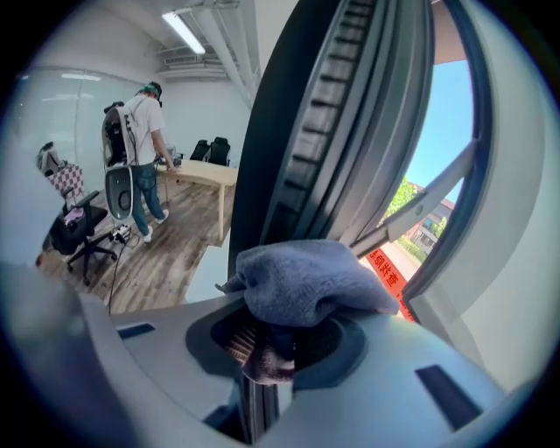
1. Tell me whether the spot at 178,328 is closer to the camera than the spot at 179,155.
yes
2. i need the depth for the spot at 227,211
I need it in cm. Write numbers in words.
two hundred twenty-three centimetres
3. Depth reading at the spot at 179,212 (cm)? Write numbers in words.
one hundred eighty-six centimetres
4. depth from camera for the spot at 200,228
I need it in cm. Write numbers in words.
one hundred seventy-two centimetres
